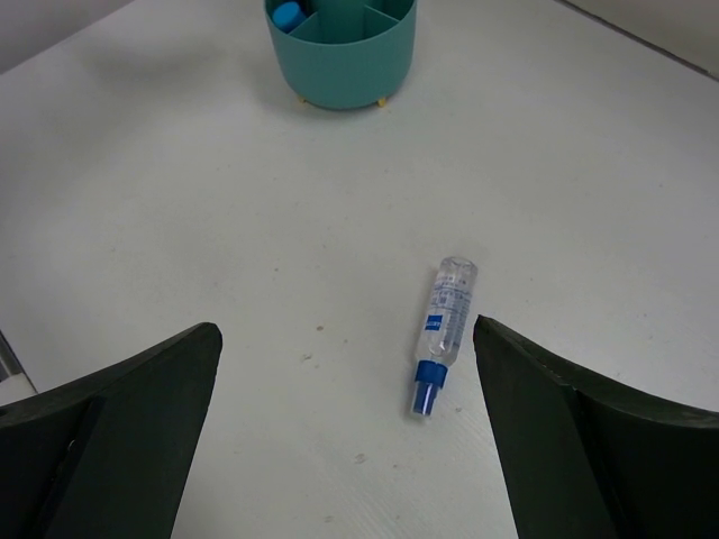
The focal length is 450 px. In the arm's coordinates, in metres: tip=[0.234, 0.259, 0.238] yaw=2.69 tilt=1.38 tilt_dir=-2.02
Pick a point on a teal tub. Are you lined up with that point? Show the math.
Teal tub: pixel (339, 51)
Going straight down, the gripper lands at: (371, 435)
Error right in the image ≈ -0.017 m
Error up in the image ≈ 0.312 m
Image right, in the arm's axes = (cos(yaw), sin(yaw)) = (cos(2.69), sin(2.69)) = (-0.900, 0.436)
Image up, in the arm's axes = (-sin(yaw), cos(yaw)) = (-0.436, -0.900)
Move = error right · image right + error up · image up = -0.017 · (-0.900, 0.436) + 0.312 · (-0.436, -0.900) = (-0.121, -0.288) m
Target = tip + move = (0.234, 0.259) + (-0.121, -0.288) = (0.113, -0.029) m
Distance to move = √((-0.121)² + (-0.288)²) = 0.312 m
Lined up (within 0.02 m)? 0.312 ≥ 0.02, so no
